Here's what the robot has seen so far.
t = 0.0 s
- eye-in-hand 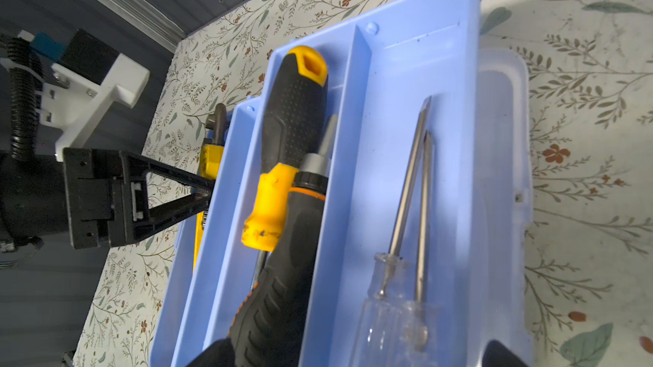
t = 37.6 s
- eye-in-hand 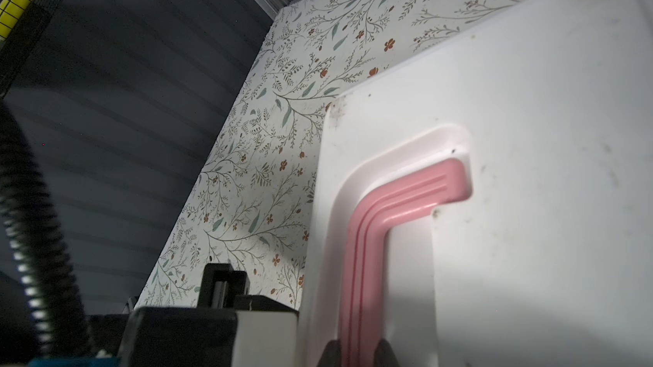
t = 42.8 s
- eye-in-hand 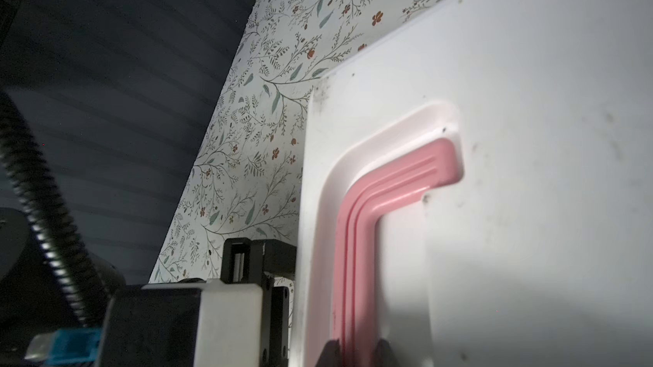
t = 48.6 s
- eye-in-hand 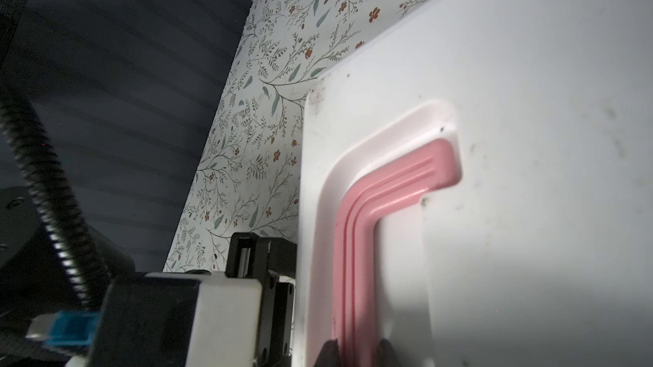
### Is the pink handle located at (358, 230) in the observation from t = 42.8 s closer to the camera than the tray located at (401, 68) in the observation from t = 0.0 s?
yes

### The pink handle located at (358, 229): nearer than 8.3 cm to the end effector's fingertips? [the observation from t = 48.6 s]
yes

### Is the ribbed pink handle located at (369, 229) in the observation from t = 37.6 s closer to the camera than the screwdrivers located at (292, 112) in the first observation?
yes

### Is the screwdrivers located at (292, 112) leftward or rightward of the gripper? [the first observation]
left

